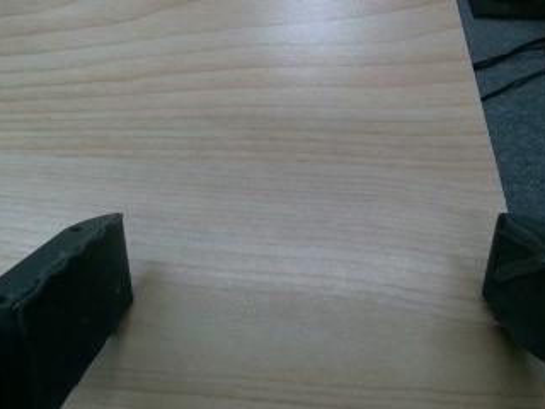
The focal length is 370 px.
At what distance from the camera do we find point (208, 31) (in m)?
0.14

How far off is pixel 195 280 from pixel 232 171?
35 mm

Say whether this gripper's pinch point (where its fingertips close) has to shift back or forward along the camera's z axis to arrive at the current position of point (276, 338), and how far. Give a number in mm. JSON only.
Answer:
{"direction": "back", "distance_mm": 18}

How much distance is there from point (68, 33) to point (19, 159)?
2.23 inches

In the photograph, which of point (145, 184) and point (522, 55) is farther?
point (522, 55)

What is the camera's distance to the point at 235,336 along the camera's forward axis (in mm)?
95

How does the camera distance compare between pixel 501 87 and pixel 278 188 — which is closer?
pixel 278 188

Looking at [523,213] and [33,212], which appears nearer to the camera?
[33,212]

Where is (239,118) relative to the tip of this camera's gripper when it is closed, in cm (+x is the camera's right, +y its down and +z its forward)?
(-2.1, -3.5, 1.1)

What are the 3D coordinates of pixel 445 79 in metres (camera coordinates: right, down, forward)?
(0.061, -0.044, 0.130)

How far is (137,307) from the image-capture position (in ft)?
0.32

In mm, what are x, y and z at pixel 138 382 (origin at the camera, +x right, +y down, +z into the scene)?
(-33, 44, 91)

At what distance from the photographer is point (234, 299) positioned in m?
0.10

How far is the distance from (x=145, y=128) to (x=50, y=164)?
31 millimetres

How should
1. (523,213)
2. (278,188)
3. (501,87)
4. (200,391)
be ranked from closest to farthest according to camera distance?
(200,391) < (278,188) < (523,213) < (501,87)

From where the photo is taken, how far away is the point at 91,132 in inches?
4.79

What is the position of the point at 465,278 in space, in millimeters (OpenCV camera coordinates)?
(53, 20, 100)

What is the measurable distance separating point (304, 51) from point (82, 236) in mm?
101

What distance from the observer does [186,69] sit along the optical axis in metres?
0.13

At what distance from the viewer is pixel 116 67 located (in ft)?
0.44

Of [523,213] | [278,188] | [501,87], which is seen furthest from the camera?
[501,87]

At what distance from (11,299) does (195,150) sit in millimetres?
72

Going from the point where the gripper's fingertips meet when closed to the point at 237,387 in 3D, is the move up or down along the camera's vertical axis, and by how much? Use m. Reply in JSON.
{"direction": "down", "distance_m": 0.038}

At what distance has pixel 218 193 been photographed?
0.11 meters

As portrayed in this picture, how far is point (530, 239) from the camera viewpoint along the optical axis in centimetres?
7.1

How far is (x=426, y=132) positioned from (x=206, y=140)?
0.07 m

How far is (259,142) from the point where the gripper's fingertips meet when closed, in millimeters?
31
